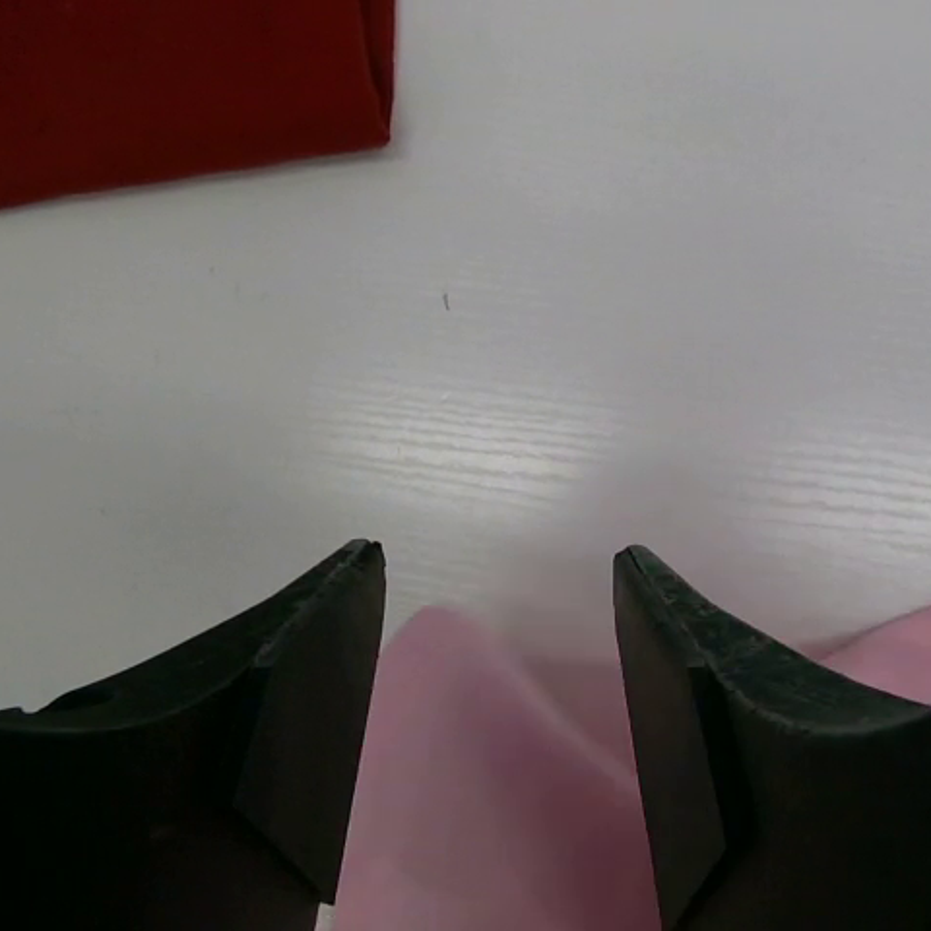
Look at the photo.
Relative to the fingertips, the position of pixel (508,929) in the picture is lower.
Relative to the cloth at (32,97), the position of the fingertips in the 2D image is lower.
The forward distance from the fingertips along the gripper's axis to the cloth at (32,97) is 205 mm.
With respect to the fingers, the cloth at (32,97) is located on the left.
